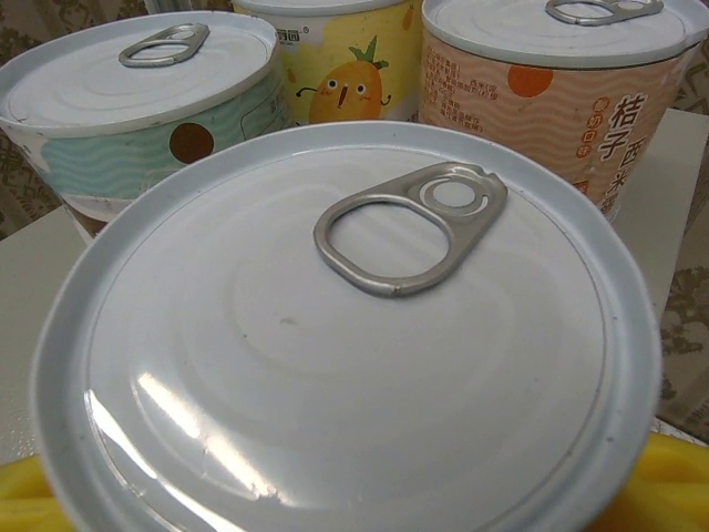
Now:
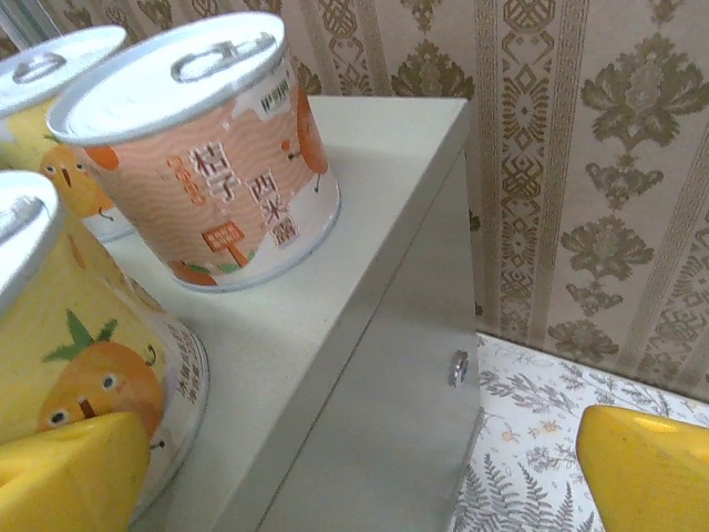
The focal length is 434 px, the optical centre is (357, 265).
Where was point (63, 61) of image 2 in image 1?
out of view
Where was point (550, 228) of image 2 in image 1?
hidden
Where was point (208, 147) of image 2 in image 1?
[637, 98]
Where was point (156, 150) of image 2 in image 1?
[596, 86]
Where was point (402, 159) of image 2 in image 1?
[666, 161]
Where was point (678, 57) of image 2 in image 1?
out of view
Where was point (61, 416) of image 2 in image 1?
moved
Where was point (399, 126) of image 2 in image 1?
hidden
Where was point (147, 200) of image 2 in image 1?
[534, 138]
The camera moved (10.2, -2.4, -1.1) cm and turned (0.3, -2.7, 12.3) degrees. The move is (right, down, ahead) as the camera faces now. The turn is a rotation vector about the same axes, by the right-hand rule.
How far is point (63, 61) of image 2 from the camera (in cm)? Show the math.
Same point in image 1: out of view, so can't triangulate
Estimated depth ≈ 17.7 cm
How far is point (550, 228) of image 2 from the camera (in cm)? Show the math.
Same point in image 1: hidden, so can't triangulate
Estimated depth ≈ 37.3 cm
